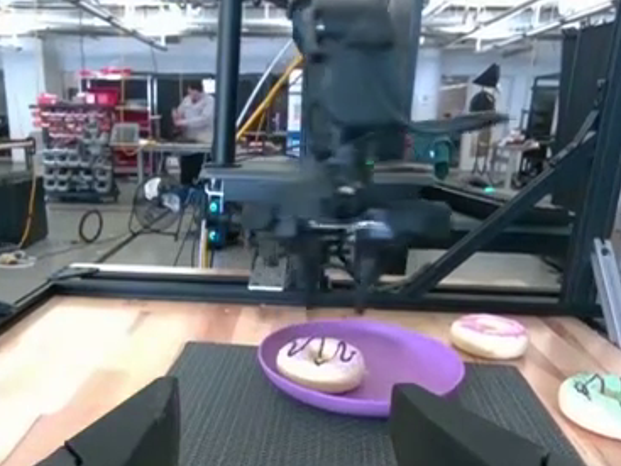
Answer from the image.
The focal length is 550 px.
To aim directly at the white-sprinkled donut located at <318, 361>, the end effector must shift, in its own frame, down.
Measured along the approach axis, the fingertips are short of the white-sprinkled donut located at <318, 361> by 361 millimetres.
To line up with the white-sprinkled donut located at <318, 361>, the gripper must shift right.
